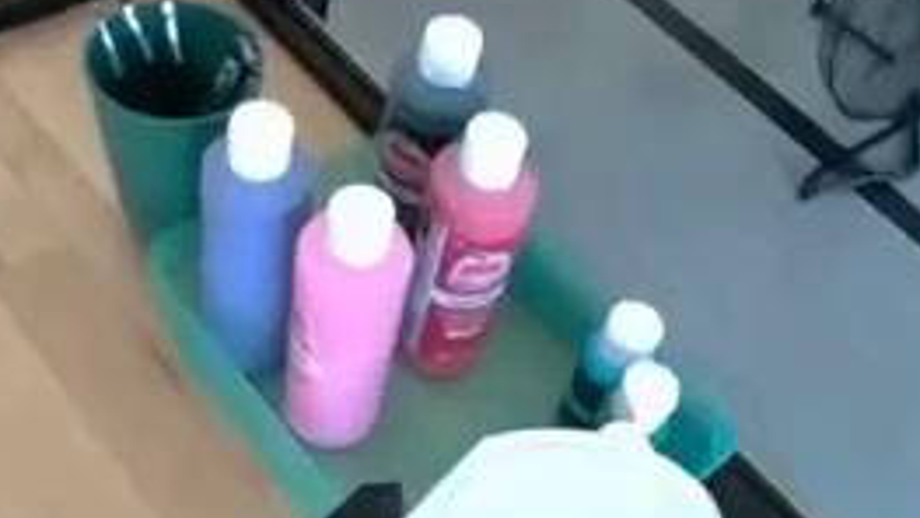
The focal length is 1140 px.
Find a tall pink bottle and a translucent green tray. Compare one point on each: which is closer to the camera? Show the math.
Tall pink bottle: at (355, 250), depth: about 46.8 cm
Translucent green tray: at (439, 418), depth: about 60.5 cm
Depths: 46.8 < 60.5
Closer: tall pink bottle
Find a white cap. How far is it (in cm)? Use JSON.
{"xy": [453, 36], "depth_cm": 52.8}
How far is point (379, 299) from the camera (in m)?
0.48
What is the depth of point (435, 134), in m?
0.55
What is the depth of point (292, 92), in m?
0.72
